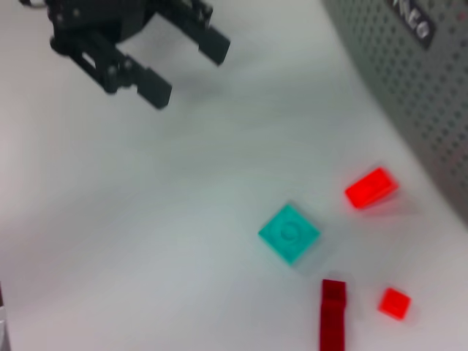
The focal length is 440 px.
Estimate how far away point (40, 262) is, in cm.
32.4
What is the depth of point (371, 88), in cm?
34.3
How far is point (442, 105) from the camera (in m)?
0.265
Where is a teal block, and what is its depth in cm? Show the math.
Location: (288, 233)
Edge pixels: (272, 217), (306, 249)
Span in the image = sqrt((306 - 272)**2 + (249 - 217)**2) = 47 px
True span ~ 3.2 cm
Depth = focal length * true span / span in the image = 440 * 3.2 / 47 = 30.0 cm
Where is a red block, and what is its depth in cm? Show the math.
Location: (377, 184)
Edge pixels: (352, 202), (391, 176)
Span in the image = sqrt((391 - 352)**2 + (202 - 176)**2) = 47 px
True span ~ 3.2 cm
Depth = focal length * true span / span in the image = 440 * 3.2 / 47 = 30.0 cm
